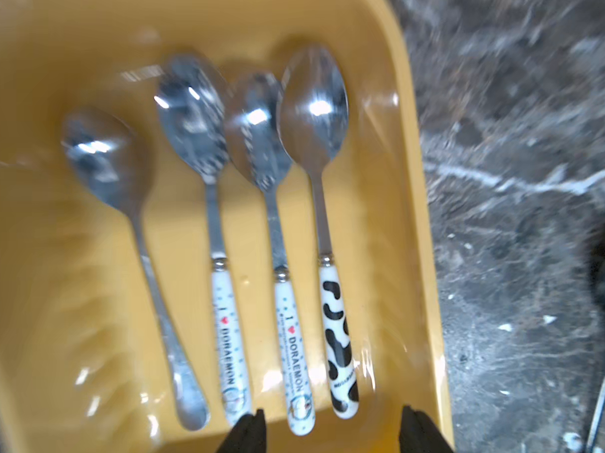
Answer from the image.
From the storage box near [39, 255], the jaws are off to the right as seen in the photo.
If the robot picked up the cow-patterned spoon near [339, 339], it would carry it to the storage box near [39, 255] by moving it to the left in the frame.
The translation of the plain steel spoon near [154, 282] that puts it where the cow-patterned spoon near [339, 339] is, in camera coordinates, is 0.098 metres to the right, 0.030 metres down and 0.006 metres forward.
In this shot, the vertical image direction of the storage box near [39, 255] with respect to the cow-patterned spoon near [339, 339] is up.
